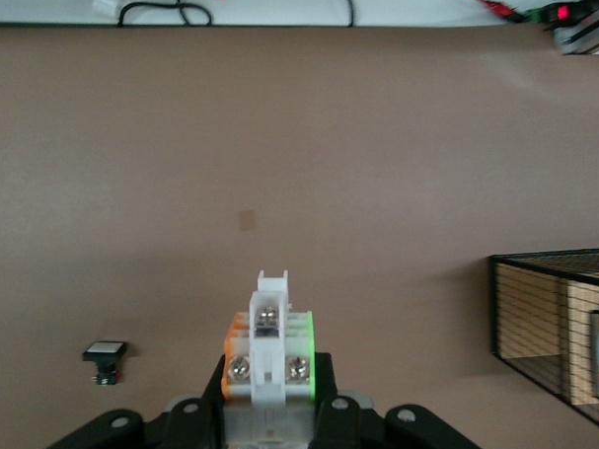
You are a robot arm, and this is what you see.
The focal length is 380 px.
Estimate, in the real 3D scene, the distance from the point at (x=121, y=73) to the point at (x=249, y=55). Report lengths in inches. Approximately 7.3 in
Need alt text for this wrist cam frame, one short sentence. A gripper over a plain brown surface, with a small black part to the left and a black wire mesh container to the right.
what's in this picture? A robot gripper with black arms and a white center section points out over a brown surface, with a small black part with a pale top on the left, a black mesh container on the right and some cables along the top.
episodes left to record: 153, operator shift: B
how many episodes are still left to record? There are 153 episodes left to record.
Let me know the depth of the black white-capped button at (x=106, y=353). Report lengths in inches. Approximately 21.2 in
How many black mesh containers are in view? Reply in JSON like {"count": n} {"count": 1}
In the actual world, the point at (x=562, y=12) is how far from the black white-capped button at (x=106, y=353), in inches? Approximately 32.5 in
